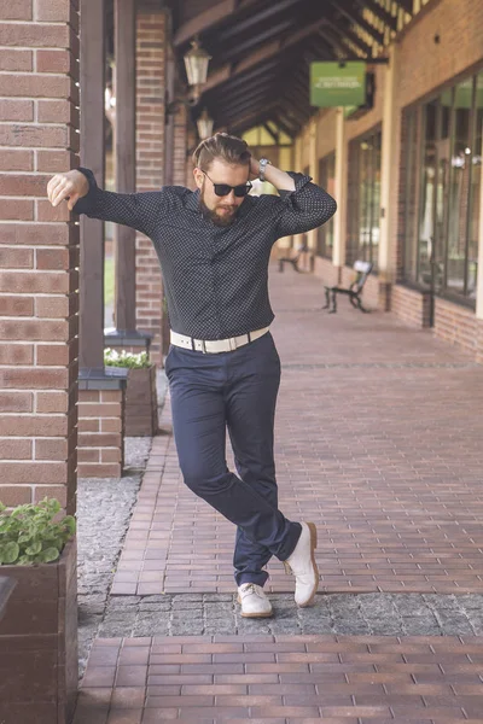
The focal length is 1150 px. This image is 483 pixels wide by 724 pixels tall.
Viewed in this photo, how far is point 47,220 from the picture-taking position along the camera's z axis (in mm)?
3730

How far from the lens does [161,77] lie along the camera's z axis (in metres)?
11.6

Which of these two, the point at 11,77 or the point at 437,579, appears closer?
the point at 11,77

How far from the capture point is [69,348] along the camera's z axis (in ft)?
12.5

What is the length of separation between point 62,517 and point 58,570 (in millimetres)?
640

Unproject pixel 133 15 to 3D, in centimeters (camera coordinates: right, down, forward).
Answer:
(-86, -275, 907)

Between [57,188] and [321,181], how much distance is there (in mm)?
29564

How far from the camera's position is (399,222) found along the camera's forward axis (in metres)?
18.8

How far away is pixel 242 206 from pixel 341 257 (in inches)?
876

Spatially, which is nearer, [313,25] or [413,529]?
[413,529]

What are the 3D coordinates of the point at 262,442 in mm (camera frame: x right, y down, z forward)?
(78, 297, 4234)

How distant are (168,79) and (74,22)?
988 cm

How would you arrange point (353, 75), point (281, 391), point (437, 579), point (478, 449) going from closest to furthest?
point (437, 579)
point (478, 449)
point (281, 391)
point (353, 75)

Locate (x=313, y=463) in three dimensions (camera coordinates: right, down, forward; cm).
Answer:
(45, 64, 715)

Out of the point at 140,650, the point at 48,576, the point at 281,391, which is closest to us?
the point at 48,576

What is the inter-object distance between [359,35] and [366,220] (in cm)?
380

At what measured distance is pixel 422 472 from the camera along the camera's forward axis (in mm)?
6883

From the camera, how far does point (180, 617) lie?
426 centimetres

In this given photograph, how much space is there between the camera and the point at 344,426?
8461mm

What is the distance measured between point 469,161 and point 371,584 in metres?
10.0

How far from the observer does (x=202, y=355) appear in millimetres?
4043

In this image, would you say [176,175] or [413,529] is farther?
[176,175]

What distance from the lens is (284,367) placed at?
38.9 feet
